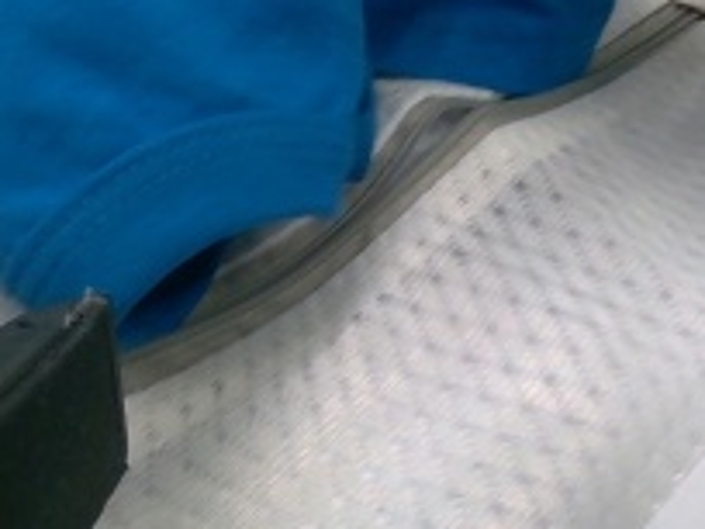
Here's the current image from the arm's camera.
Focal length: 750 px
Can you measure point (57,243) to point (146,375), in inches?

about 1.4 inches

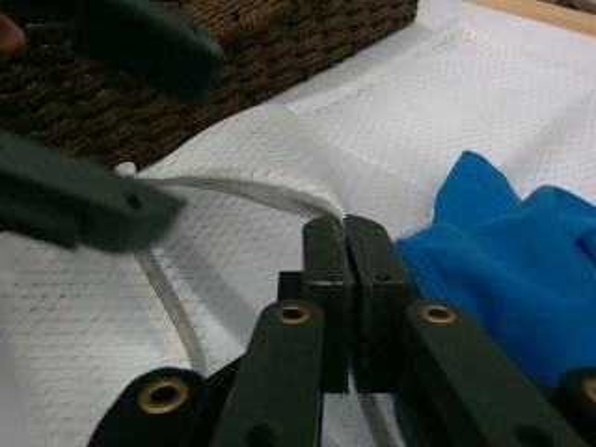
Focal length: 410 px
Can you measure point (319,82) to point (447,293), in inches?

about 8.9 inches

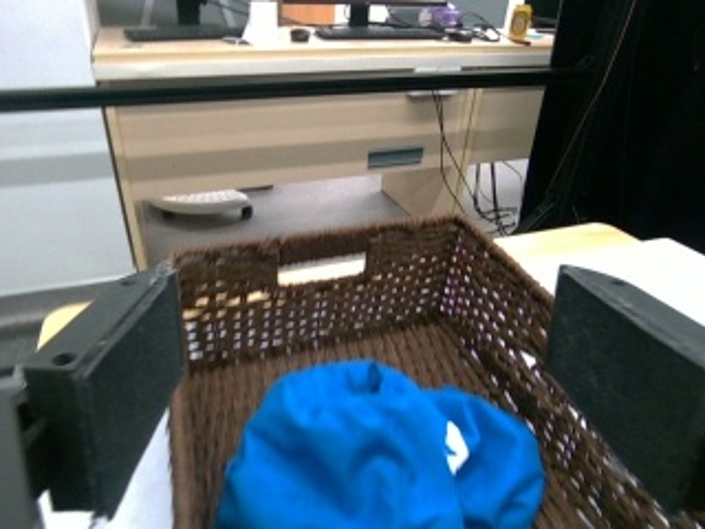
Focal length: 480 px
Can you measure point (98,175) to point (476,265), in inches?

about 48.0 inches

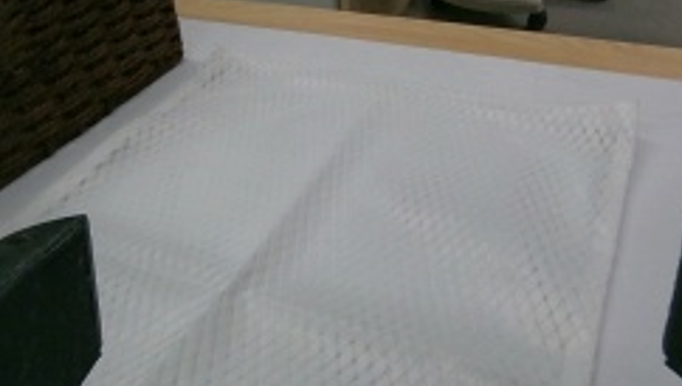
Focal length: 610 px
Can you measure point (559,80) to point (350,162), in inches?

about 6.2 inches

